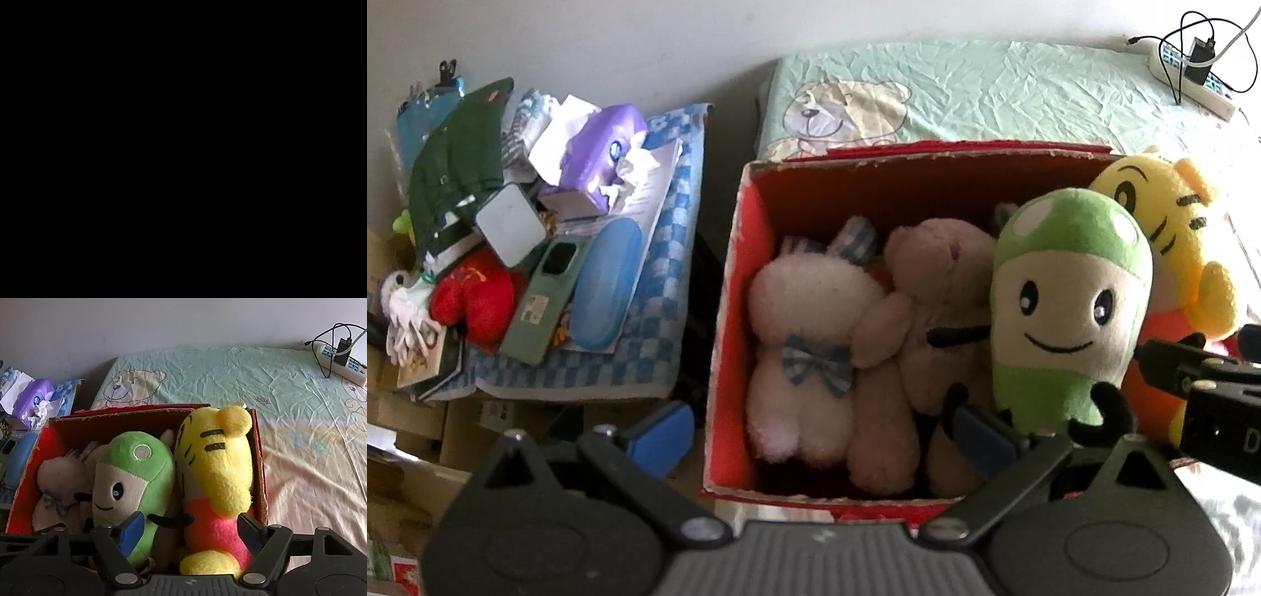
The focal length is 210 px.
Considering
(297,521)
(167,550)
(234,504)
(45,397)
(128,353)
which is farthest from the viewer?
(128,353)

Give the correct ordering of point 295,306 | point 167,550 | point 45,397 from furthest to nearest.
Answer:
point 45,397 > point 295,306 > point 167,550

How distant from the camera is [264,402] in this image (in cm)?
42.0

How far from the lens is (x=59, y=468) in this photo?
0.797ft

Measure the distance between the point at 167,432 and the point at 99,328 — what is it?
488 millimetres

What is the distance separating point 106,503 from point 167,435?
106 mm

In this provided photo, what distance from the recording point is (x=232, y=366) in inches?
19.83

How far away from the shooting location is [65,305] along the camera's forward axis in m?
0.452

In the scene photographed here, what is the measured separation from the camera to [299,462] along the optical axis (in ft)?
1.078

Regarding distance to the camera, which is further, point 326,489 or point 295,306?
point 295,306

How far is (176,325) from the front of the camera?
52.6 cm

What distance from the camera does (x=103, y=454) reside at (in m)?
0.176

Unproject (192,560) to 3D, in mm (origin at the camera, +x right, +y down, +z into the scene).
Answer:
(6, 86, 149)

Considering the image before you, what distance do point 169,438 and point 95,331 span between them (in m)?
0.509

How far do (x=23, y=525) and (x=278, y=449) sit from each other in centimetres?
41.0

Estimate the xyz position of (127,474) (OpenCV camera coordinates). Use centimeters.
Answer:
(-4.4, 2.1, 16.3)

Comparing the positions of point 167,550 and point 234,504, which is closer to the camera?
point 234,504

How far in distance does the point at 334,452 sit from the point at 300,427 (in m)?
0.083

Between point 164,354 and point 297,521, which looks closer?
point 297,521

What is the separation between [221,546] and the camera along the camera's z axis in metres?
0.160

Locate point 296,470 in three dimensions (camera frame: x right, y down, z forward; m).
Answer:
(0.186, 0.036, 0.321)

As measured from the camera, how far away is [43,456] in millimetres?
266

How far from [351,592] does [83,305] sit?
2.270 feet
